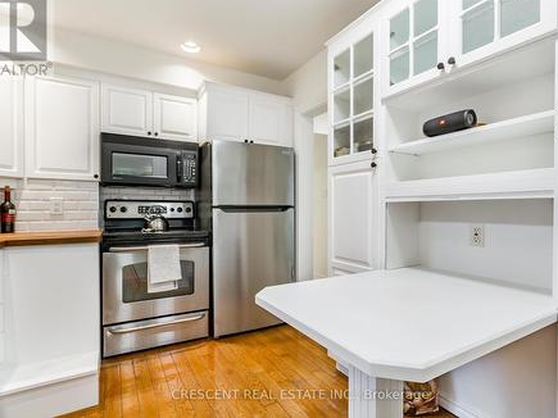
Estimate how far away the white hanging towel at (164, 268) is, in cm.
244.1
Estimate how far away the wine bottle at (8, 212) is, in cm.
229.1
